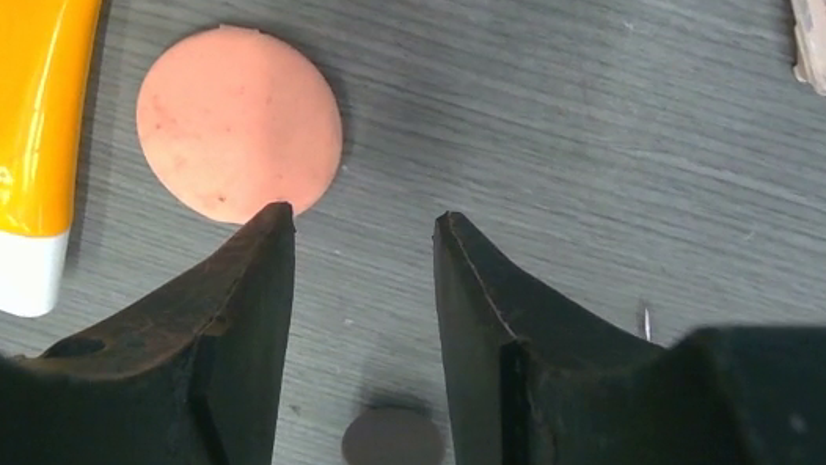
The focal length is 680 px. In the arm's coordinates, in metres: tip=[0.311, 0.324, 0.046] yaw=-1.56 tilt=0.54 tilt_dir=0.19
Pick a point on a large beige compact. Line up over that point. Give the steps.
Large beige compact: pixel (237, 104)
Where the gripper would land: (376, 173)
Error right in the image ≈ -0.033 m
Error up in the image ≈ 0.020 m
Image right, in the arm's axes = (cos(yaw), sin(yaw)) = (cos(-1.56), sin(-1.56)) = (0.011, -1.000)
Image up, in the arm's axes = (-sin(yaw), cos(yaw)) = (1.000, 0.011)
Move = error right · image right + error up · image up = -0.033 · (0.011, -1.000) + 0.020 · (1.000, 0.011) = (0.020, 0.033) m
Target = tip + move = (0.311, 0.324) + (0.020, 0.033) = (0.331, 0.357) m
Length of the move = √(0.020² + 0.033²) = 0.039 m
Lined up to begin with (within 0.02 m)? 0.039 ≥ 0.02, so no
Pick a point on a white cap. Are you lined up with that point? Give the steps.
White cap: pixel (2, 267)
Where the gripper would land: (376, 173)
Error right in the image ≈ -0.097 m
Error up in the image ≈ -0.024 m
Image right, in the arm's axes = (cos(yaw), sin(yaw)) = (cos(-1.56), sin(-1.56)) = (0.011, -1.000)
Image up, in the arm's axes = (-sin(yaw), cos(yaw)) = (1.000, 0.011)
Move = error right · image right + error up · image up = -0.097 · (0.011, -1.000) + (-0.024) · (1.000, 0.011) = (-0.025, 0.097) m
Target = tip + move = (0.311, 0.324) + (-0.025, 0.097) = (0.286, 0.421) m
Length of the move = √((-0.025)² + 0.097²) = 0.100 m
Lined up (within 0.02 m)? 0.100 ≥ 0.02, so no
